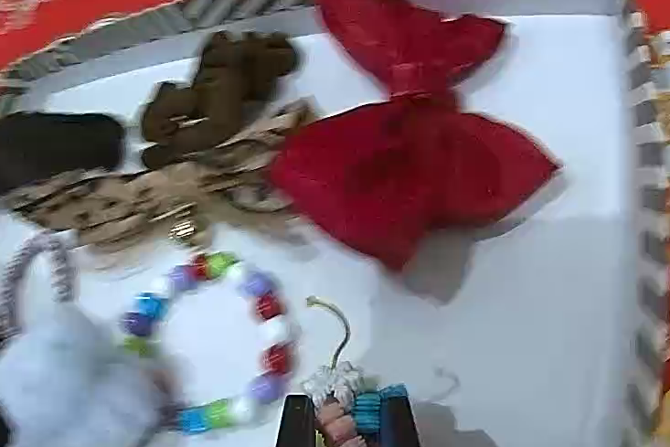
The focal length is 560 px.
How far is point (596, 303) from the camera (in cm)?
14.6
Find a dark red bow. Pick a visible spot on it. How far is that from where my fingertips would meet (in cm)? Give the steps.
Where the fingertips would meet: pixel (339, 427), depth ≈ 12.9 cm
Dark red bow: pixel (377, 174), depth ≈ 15.5 cm
Forward = object depth − fingertip depth = 15.5 − 12.9 = 2.6 cm
Right of the fingertips ≈ 1.1 cm
Down from the fingertips ≈ -6.4 cm
Straight-line distance = √(forward² + right² + down²) = √(2.6² + 1.1² + (-6.4)²) = 7.0 cm
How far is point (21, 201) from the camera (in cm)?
20.5
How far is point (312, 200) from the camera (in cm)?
15.2
